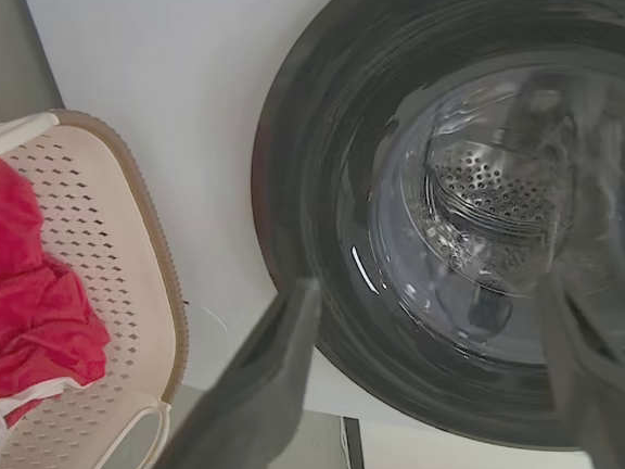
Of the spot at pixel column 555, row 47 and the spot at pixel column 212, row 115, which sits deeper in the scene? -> spot at pixel column 212, row 115
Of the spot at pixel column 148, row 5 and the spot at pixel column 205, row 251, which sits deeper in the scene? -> spot at pixel column 205, row 251
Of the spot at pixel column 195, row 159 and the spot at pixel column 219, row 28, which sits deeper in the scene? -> spot at pixel column 195, row 159
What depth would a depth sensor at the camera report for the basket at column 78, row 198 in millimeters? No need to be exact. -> 535
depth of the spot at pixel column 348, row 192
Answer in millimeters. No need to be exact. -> 495
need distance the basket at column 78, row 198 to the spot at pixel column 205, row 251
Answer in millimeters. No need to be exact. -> 137
